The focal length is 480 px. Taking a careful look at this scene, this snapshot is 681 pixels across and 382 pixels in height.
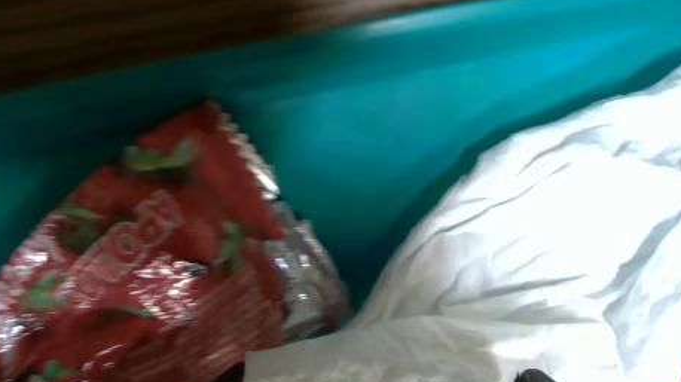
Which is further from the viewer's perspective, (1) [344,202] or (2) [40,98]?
(1) [344,202]

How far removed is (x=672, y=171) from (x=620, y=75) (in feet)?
0.086

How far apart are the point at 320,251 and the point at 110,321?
0.048m

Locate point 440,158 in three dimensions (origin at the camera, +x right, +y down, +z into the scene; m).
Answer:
(0.024, -0.008, 0.116)

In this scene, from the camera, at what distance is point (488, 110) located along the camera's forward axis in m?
0.112

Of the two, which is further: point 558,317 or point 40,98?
point 558,317

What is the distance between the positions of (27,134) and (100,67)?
0.019 metres

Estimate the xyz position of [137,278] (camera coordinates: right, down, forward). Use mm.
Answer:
(-43, 19, 106)

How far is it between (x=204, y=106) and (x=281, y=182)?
0.085ft

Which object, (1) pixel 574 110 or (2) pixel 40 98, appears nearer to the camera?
(2) pixel 40 98

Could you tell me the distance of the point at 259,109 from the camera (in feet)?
0.350

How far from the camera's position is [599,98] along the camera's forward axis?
0.113m

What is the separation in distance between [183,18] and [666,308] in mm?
134

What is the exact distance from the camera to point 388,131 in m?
0.112

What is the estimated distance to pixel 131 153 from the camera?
9.9 centimetres

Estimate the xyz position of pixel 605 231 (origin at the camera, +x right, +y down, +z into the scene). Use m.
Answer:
(0.065, 0.010, 0.112)

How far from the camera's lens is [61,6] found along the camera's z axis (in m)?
0.098

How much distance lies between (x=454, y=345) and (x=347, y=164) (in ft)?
0.159

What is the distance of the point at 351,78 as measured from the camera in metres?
0.105

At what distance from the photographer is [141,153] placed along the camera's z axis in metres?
0.099

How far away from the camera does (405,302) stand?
0.371 feet
